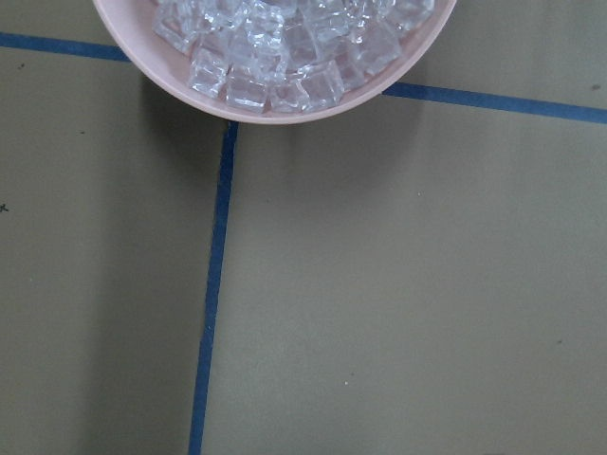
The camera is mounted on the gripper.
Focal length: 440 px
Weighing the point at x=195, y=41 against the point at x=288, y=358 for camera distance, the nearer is the point at x=195, y=41.
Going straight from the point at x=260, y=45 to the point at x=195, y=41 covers 41 mm.
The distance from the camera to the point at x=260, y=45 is 270 mm.
